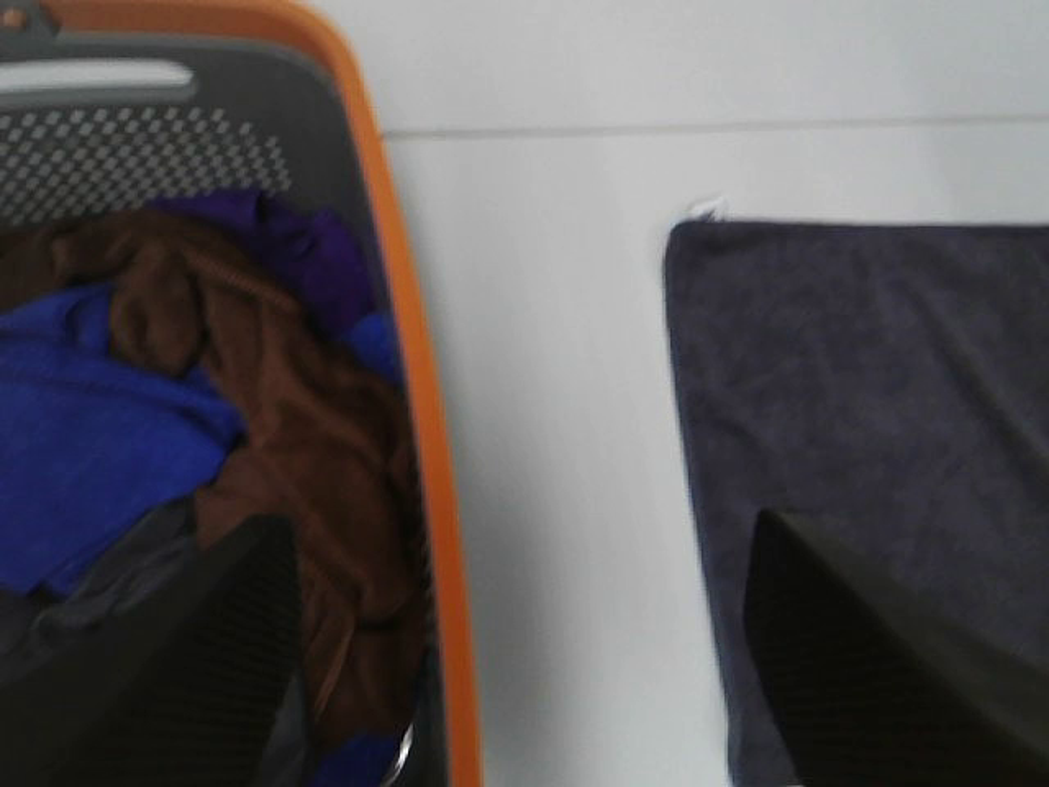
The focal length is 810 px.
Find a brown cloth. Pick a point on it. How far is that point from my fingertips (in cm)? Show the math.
Where the fingertips would meet: pixel (521, 570), depth ~ 12.1 cm
Brown cloth: pixel (325, 458), depth ~ 37.7 cm
Forward = object depth - fingertip depth = 37.7 - 12.1 = 25.6 cm
Right of the fingertips ~ -9.1 cm
Down from the fingertips ~ 1.5 cm
Total distance = sqrt(forward**2 + right**2 + down**2) = sqrt(25.6**2 + (-9.1)**2 + 1.5**2) = 27.2 cm
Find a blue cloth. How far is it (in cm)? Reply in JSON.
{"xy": [107, 441], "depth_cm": 38.2}
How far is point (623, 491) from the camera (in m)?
0.47
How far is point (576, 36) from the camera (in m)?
0.56
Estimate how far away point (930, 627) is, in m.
0.09
